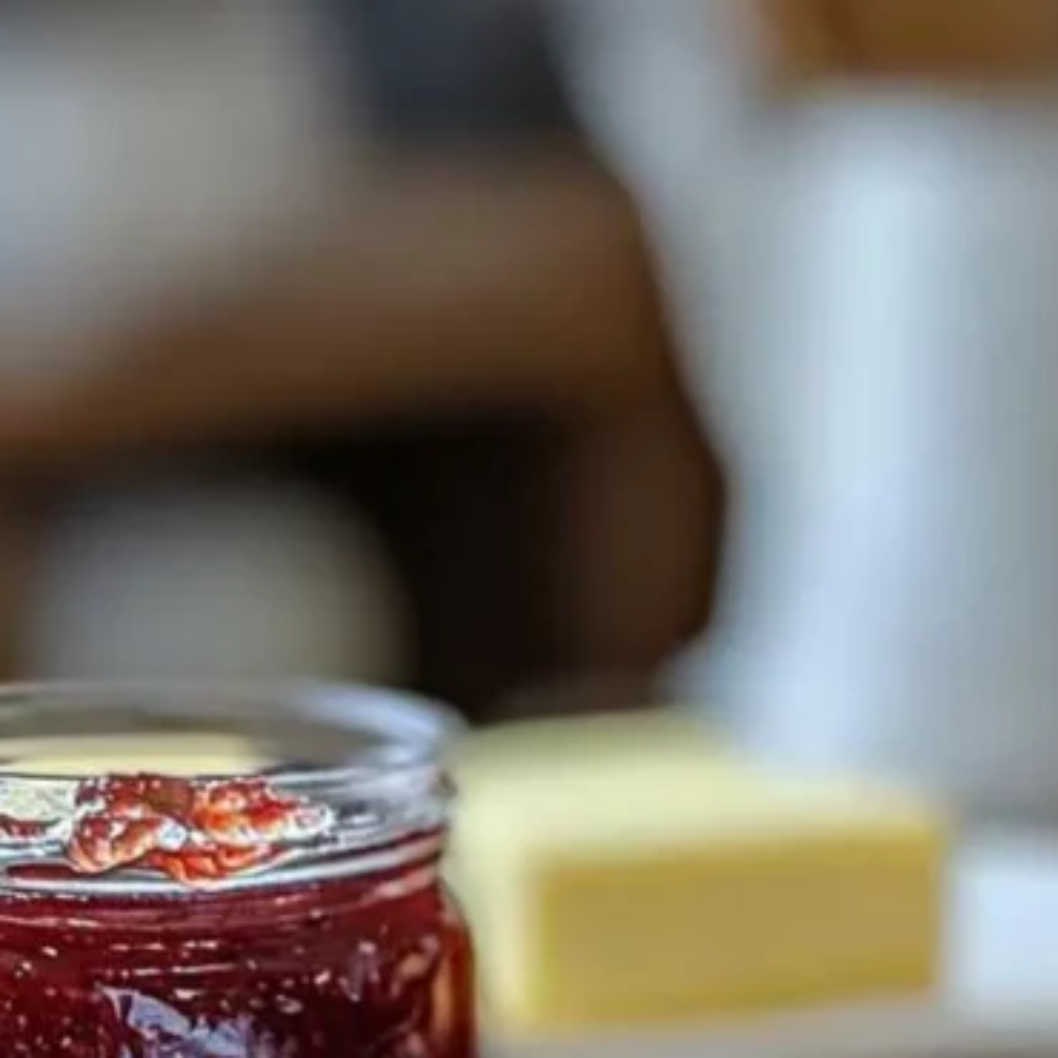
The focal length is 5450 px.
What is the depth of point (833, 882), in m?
0.759
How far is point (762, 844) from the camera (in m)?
0.763
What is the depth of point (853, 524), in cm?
96.7
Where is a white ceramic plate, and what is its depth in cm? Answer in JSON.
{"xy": [979, 1010], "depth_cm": 75.5}
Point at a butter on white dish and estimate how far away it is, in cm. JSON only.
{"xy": [684, 879], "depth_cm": 75.0}
